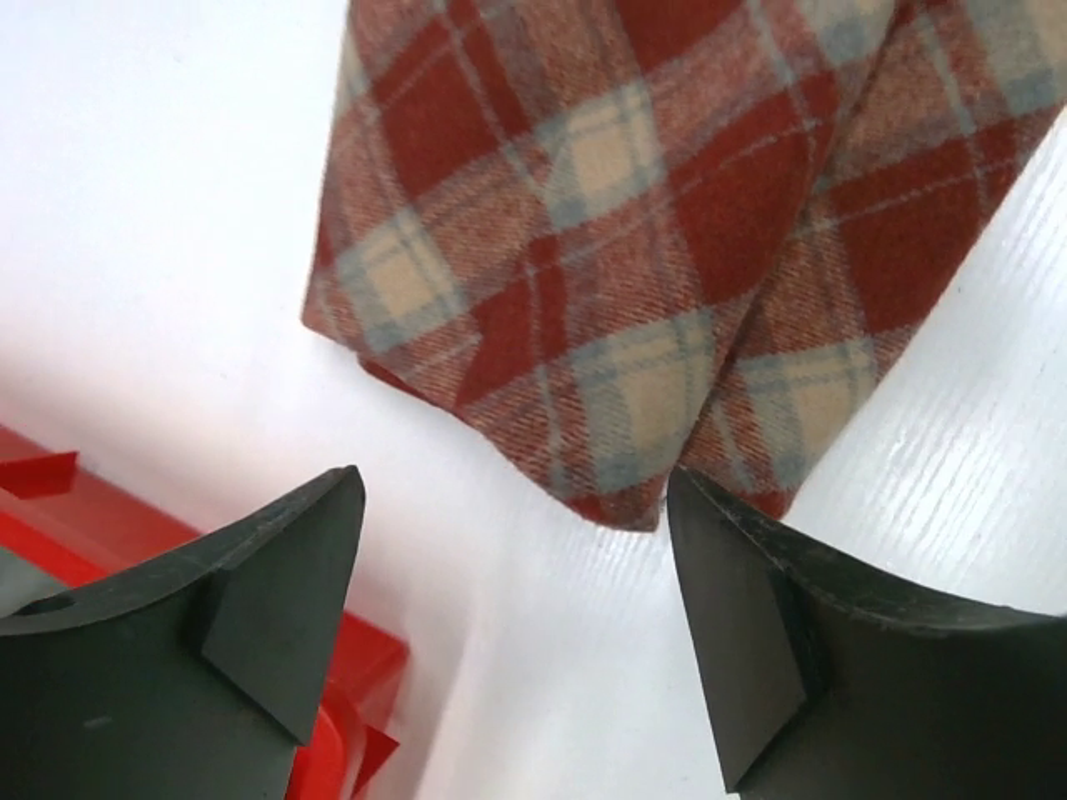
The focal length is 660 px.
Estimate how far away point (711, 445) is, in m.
0.212
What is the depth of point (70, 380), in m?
0.340
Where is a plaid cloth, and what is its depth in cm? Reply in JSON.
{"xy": [642, 234], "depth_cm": 20.5}
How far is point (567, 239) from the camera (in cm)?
22.4
